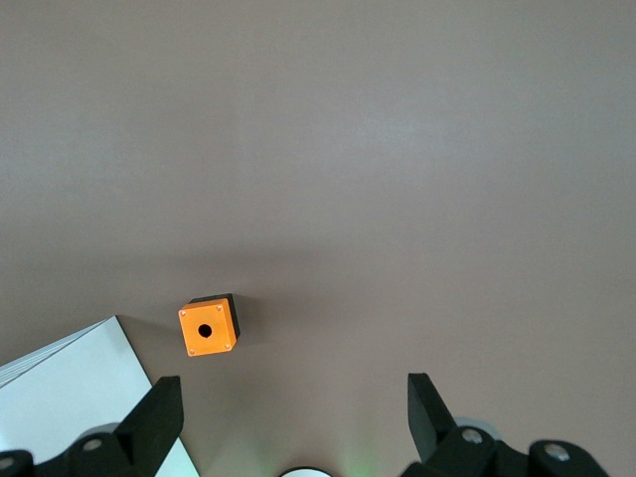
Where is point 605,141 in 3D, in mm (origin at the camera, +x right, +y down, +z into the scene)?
(449, -155, 599)

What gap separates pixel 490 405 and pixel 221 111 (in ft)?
2.23

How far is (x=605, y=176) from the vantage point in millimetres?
607

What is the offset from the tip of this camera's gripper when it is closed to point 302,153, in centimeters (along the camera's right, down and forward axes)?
(-1.8, -19.9, 45.3)

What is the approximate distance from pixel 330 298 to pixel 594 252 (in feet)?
1.45

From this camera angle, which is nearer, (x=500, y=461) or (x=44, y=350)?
(x=500, y=461)

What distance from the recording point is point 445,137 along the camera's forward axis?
0.61 metres

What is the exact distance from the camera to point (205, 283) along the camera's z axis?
25.81 inches

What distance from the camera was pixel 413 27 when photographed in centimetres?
58.2

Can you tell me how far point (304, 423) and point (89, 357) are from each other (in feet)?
1.22

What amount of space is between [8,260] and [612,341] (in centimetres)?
104.6

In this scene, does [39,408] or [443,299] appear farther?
[443,299]

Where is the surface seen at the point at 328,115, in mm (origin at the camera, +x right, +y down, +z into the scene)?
(13, -196, 607)

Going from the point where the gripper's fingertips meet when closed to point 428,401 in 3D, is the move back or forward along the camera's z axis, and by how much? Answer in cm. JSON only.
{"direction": "back", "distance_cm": 4.0}

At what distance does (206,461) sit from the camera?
27.89 inches

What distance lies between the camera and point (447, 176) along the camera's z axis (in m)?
0.61

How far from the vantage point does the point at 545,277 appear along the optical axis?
0.64 metres

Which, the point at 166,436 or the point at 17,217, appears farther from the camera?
the point at 17,217

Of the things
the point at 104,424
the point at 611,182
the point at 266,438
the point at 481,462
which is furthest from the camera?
the point at 266,438

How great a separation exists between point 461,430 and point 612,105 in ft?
2.26

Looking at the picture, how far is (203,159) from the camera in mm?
623

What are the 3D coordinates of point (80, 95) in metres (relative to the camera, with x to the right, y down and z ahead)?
(-0.386, -0.233, 0.614)

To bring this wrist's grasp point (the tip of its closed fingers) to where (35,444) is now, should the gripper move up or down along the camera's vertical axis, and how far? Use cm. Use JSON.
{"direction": "down", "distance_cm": 17.1}

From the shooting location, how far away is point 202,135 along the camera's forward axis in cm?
61.8

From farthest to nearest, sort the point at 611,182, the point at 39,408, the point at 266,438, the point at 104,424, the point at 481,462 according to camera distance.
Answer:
the point at 266,438 → the point at 611,182 → the point at 104,424 → the point at 39,408 → the point at 481,462

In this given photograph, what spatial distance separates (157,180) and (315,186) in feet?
0.86

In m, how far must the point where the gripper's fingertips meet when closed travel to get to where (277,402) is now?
0.57
